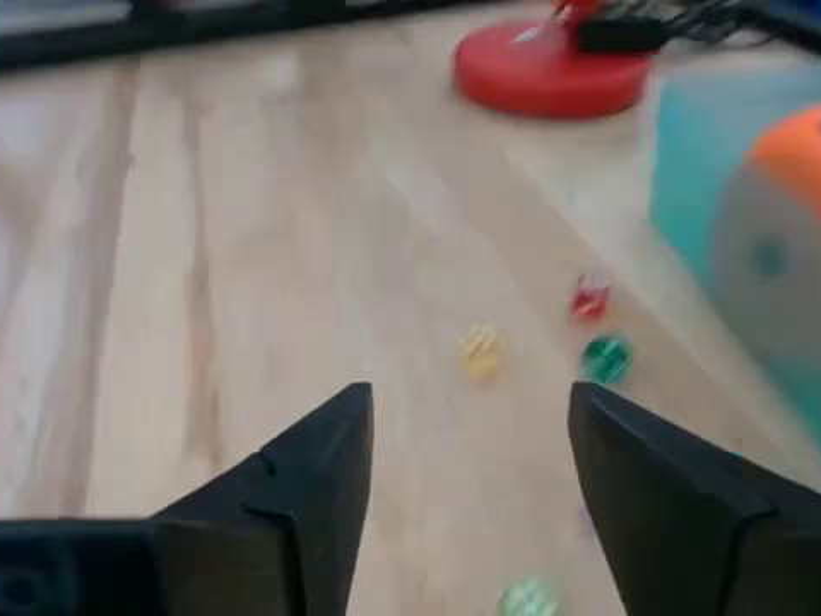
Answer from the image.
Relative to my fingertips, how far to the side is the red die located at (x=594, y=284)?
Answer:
From here, 2.6 inches to the right.
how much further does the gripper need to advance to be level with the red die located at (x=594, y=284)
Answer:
Something like 5.5 inches.
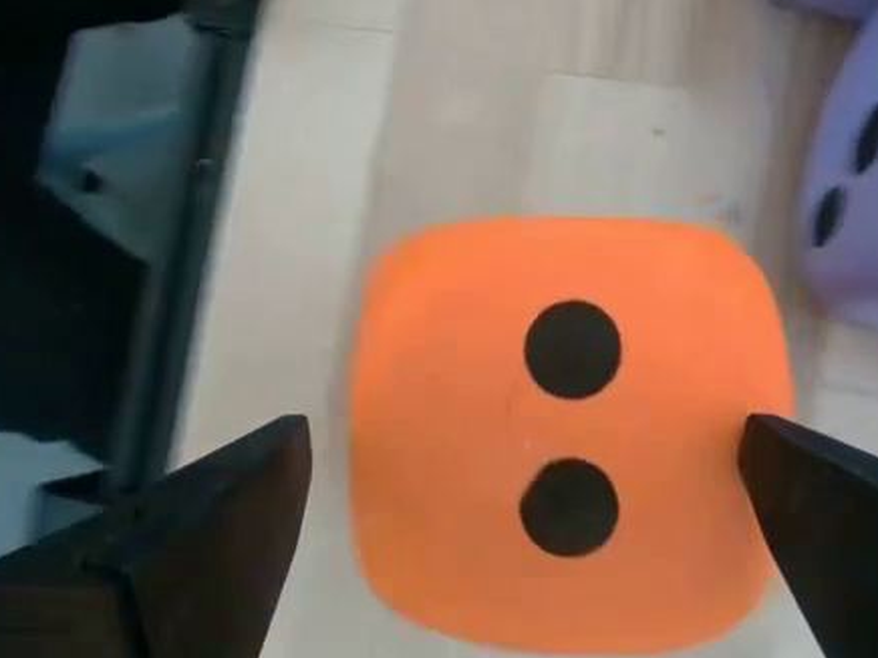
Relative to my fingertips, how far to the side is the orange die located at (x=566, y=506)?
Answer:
From here, 0.3 inches to the right.
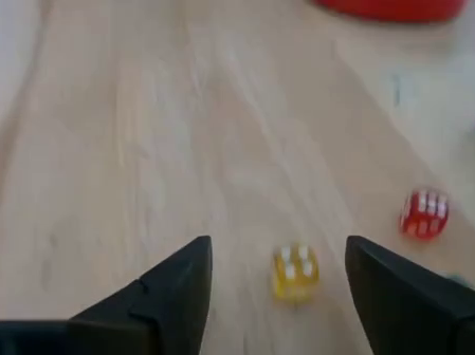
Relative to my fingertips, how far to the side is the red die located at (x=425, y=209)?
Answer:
From here, 2.2 inches to the right.
